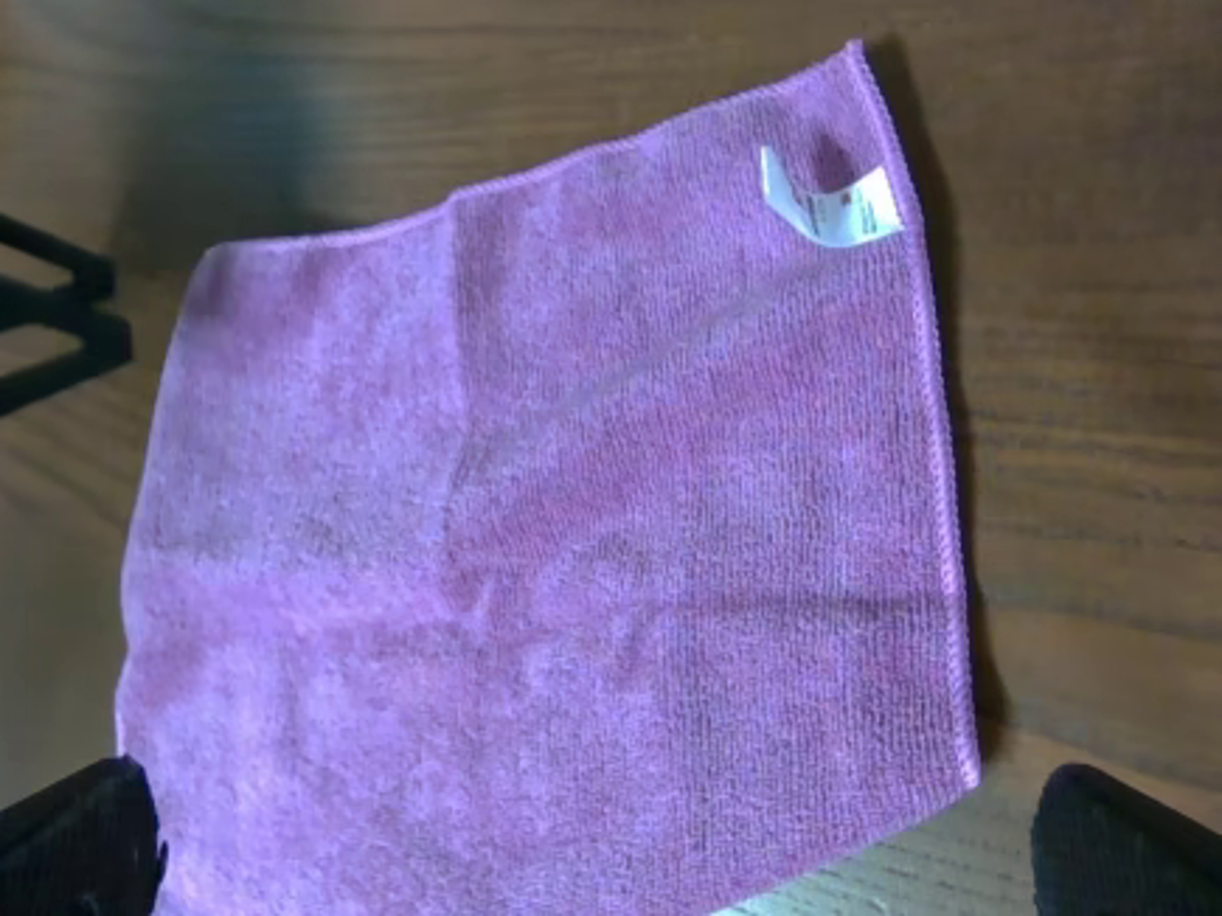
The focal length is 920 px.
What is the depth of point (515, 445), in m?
0.265
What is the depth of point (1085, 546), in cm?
19.7
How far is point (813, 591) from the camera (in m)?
0.219
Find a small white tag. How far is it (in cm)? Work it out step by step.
Location: (835, 206)
Endpoints: (761, 190), (896, 214)
Size in pixels = sqrt((896 - 761)^2 + (214 - 190)^2) = 137 px
Physical size ≈ 3.5 cm
Distance = focal length * physical size / size in pixels = 920 * 3.5 / 137 = 23.5 cm
